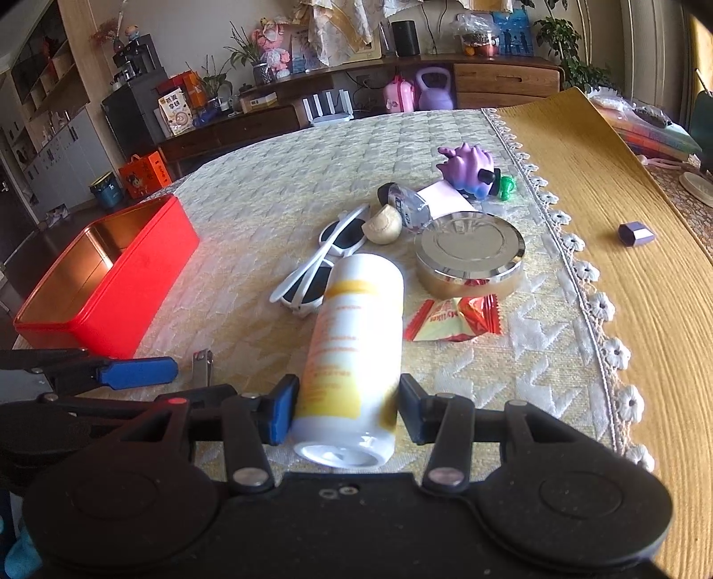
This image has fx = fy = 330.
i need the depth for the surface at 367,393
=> 4.6 inches
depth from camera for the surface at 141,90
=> 64.0 inches
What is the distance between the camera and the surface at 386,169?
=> 14.0 inches
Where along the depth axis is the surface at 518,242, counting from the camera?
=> 7.6 inches
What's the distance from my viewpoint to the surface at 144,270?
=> 9.8 inches
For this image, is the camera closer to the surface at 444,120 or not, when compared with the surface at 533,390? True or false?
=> false
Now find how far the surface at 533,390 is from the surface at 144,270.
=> 11.8 inches
